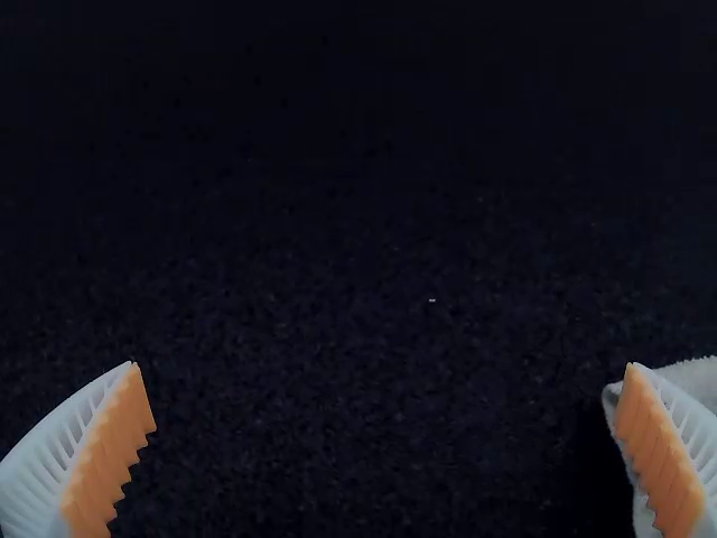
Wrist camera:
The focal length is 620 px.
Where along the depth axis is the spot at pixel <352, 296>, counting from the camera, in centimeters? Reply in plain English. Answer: I'd say 22.2 cm.
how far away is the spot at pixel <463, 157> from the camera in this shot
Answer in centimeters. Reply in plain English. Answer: Approximately 27.2 cm.
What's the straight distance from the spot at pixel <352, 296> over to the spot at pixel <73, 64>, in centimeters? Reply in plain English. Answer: About 22.2 cm.
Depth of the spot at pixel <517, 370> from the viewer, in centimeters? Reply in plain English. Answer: Roughly 21.3 cm.
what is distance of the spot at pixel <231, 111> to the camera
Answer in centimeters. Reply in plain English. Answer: Close to 27.2 cm.
